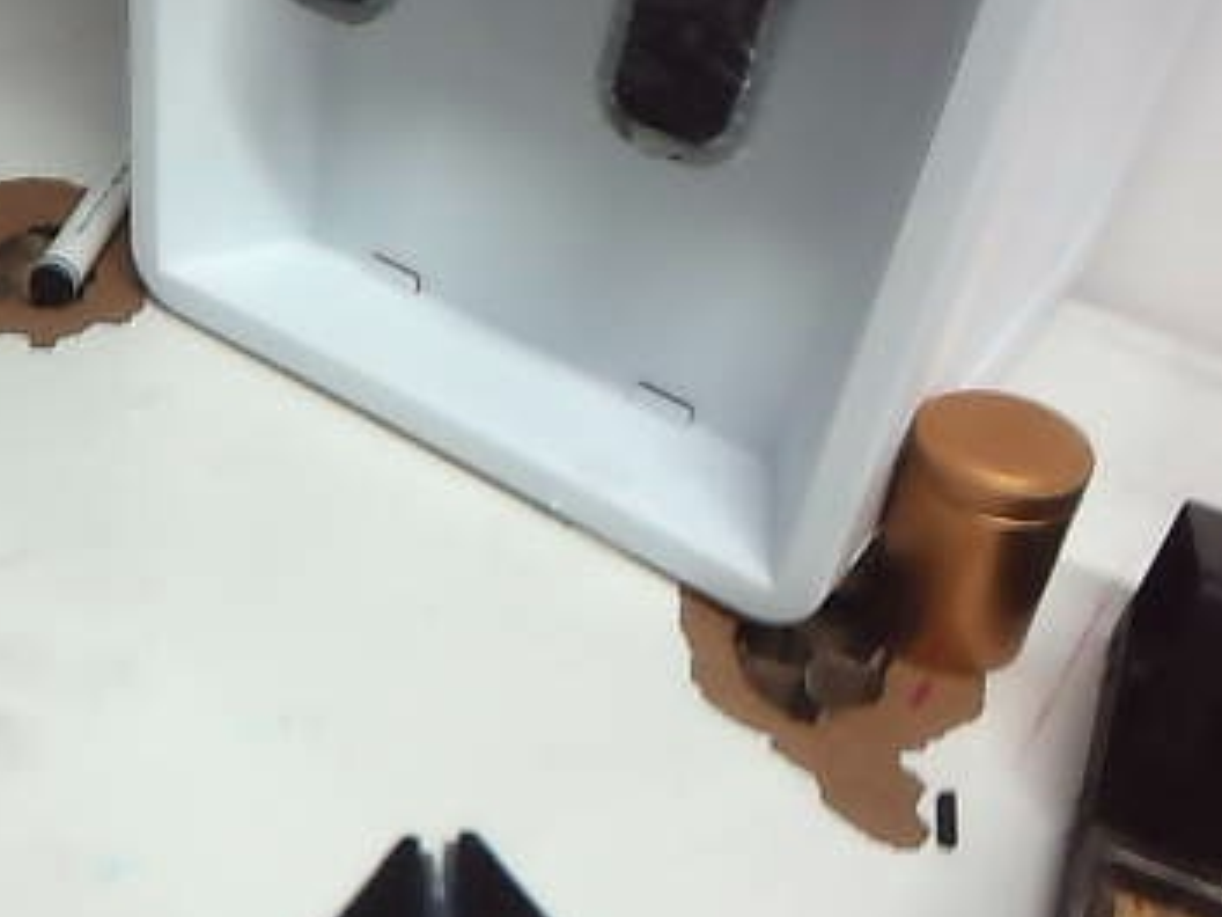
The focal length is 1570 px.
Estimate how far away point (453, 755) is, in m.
0.398
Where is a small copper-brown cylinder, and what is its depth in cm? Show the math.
Location: (994, 467)
Edge pixels: (922, 665), (1018, 401)
Apparent size = sqrt((1018 - 922)^2 + (665 - 401)^2) = 281 px
True size ≈ 7.7 cm
Depth = focal length * true size / apparent size = 1570 * 7.7 / 281 = 43.0 cm
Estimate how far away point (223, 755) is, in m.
0.390
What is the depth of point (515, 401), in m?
0.485
